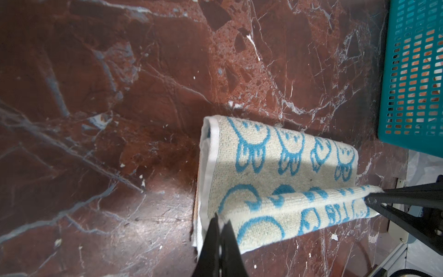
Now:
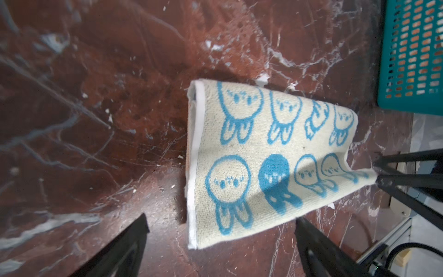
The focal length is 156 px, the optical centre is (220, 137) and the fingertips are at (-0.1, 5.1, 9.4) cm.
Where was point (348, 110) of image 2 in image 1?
[349, 146]
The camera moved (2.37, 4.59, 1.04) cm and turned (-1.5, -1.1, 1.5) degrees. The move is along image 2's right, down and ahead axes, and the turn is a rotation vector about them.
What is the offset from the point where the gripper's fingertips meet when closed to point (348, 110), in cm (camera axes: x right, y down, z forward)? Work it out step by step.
In image 1: (349, 146)
Lens distortion: small, but non-square pixels can throw off triangulation
Depth ≈ 22.8 cm
Right of the camera ≈ 18.8 cm
Down from the camera ≈ -3.7 cm
From the fingertips = (right, down, depth) − fingertips = (18.8, -3.7, 22.8) − (-0.1, 5.1, 9.4) = (18.9, -8.8, 13.4) cm
Between the fingers? no
